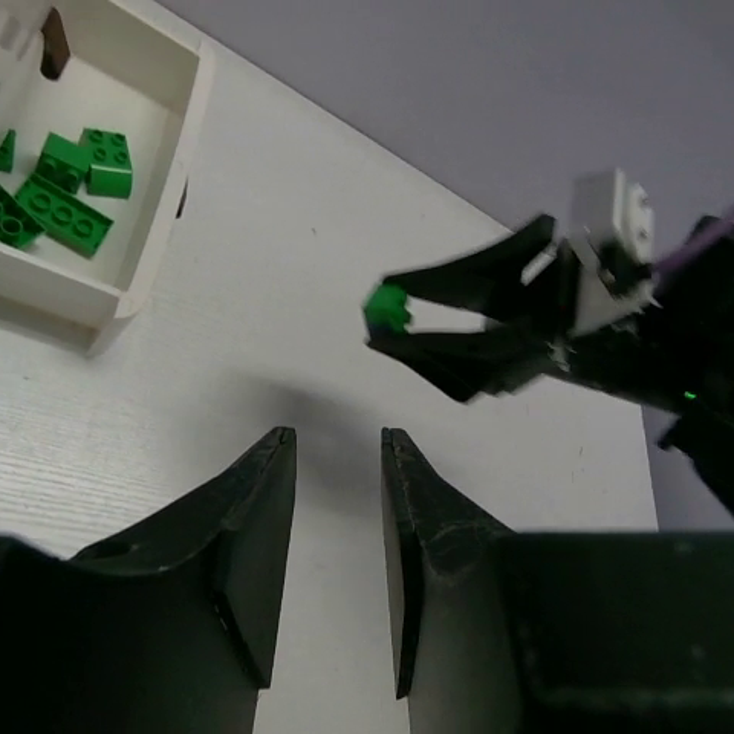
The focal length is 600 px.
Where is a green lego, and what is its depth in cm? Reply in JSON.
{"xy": [110, 175], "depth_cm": 45.7}
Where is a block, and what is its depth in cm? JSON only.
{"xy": [66, 217], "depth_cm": 43.9}
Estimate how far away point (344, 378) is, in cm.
57.0
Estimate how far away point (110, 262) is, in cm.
45.5
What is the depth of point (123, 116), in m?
0.510
